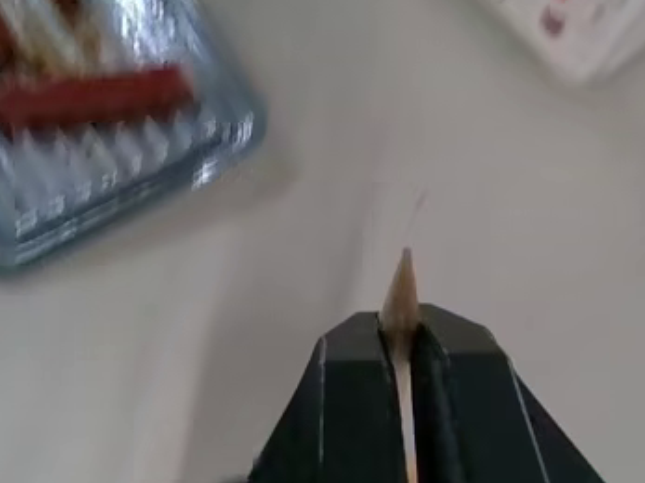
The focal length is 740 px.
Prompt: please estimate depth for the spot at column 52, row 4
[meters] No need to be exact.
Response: About 0.35 m from the camera.

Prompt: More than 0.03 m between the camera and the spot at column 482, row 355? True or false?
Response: true

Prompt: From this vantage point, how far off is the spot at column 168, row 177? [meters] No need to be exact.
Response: 0.34 m or so.

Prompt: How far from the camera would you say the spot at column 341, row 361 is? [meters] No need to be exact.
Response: I'd estimate 0.08 m.

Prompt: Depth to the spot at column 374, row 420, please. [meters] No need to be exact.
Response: 0.07 m, roughly.

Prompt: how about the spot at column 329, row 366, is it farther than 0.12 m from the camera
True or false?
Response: false

